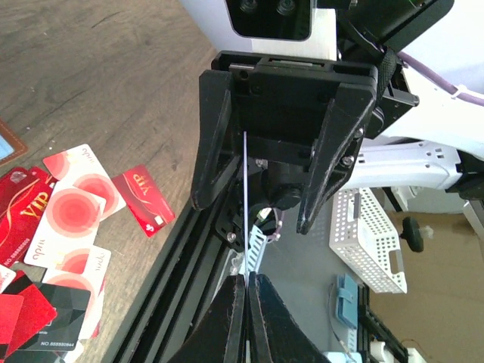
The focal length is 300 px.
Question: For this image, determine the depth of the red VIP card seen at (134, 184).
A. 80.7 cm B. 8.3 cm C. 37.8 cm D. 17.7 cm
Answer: C. 37.8 cm

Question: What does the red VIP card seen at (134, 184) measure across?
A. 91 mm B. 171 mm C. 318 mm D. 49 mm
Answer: D. 49 mm

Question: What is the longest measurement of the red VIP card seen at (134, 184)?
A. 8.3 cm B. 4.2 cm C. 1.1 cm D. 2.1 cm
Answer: A. 8.3 cm

